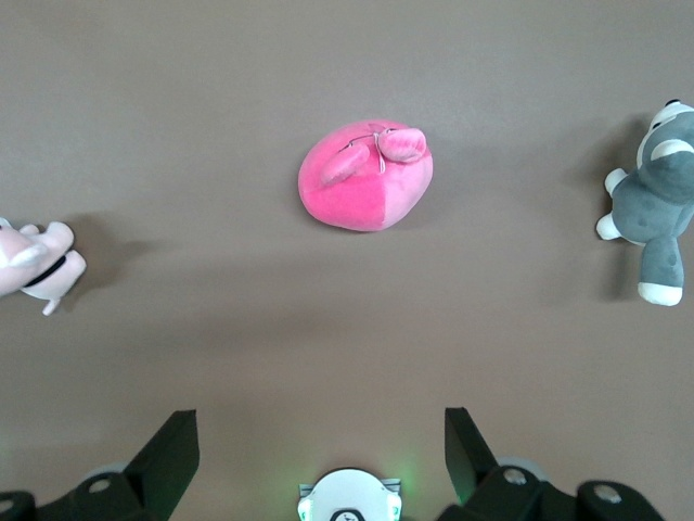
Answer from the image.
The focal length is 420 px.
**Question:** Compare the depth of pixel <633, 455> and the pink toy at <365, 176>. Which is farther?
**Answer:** Pixel <633, 455>.

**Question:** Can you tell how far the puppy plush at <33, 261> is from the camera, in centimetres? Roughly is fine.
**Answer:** 56 cm.

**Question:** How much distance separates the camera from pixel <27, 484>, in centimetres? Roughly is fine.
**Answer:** 76 cm.

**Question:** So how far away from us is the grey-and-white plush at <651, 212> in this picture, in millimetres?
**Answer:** 581 mm.

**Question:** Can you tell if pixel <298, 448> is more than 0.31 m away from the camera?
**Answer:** Yes.

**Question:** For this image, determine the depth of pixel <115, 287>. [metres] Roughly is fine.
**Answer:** 0.69 m.

